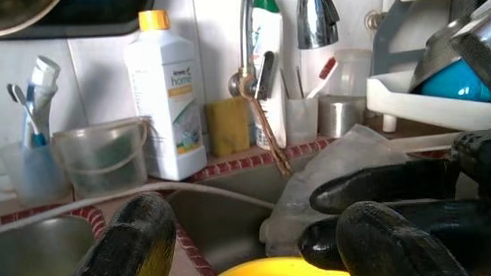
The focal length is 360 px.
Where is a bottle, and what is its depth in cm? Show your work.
Position in the image: (159, 60)
Opposite edges: (155, 11), (173, 179)
Size in pixels = √((173 − 155)² + (179 − 11)²) = 169 px
Real size ≈ 22.3 cm
Depth = focal length × real size / size in pixels = 360 × 22.3 / 169 = 47.5 cm
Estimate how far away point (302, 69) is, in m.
0.67
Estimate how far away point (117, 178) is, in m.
0.47
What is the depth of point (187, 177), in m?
0.53
